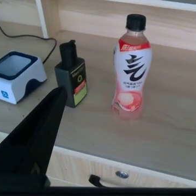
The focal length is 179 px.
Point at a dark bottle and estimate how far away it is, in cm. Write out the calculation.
Position in the image: (73, 76)
Endpoints: (55, 75), (85, 72)
Span in pixels = sqrt((85 - 55)**2 + (75 - 72)**2) = 30 px
Real span ~ 6.3 cm
Distance = focal length * real span / span in pixels = 179 * 6.3 / 30 = 37.6 cm
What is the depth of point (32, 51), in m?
0.591
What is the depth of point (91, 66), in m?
0.542
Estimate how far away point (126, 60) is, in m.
0.271
